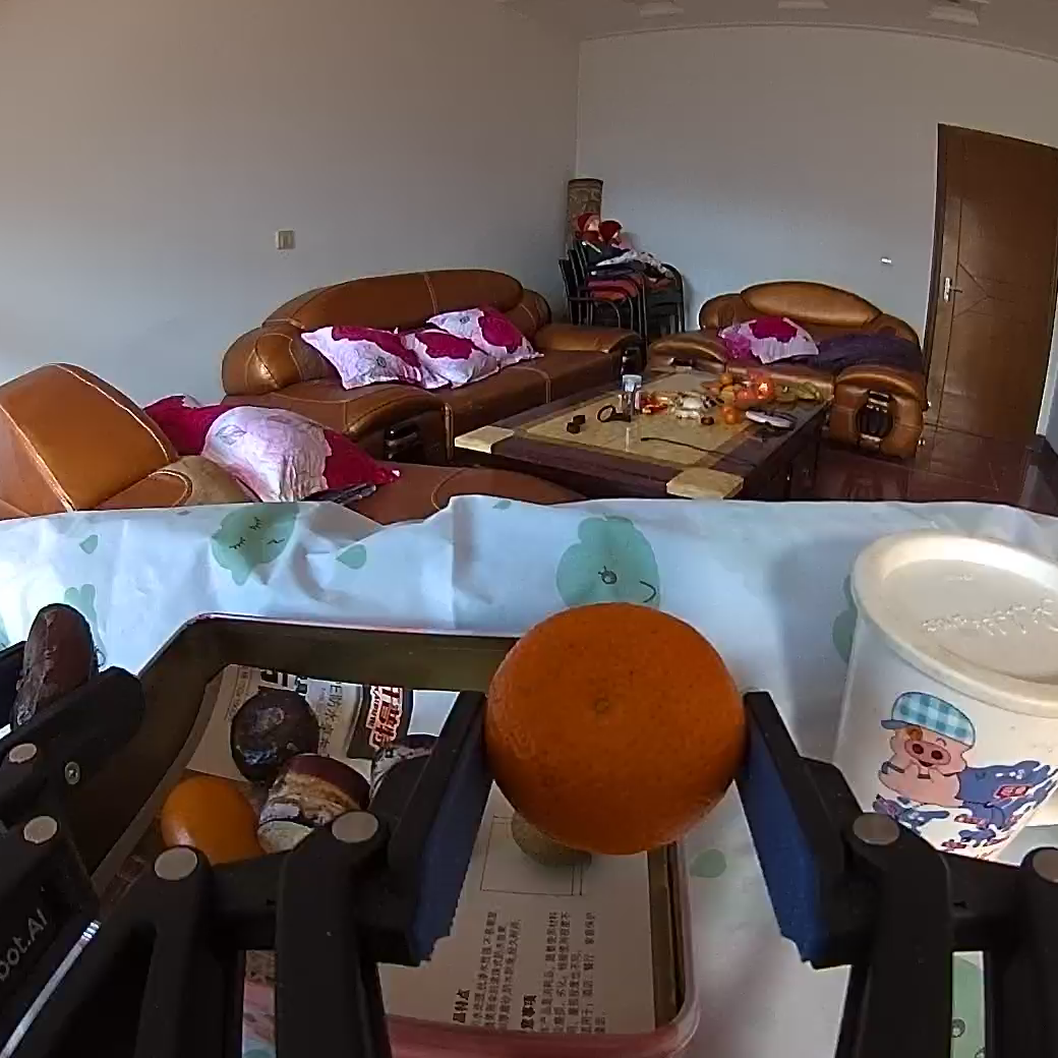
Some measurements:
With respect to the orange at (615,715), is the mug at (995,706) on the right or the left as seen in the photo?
Right
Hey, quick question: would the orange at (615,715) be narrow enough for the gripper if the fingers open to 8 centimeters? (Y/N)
Y
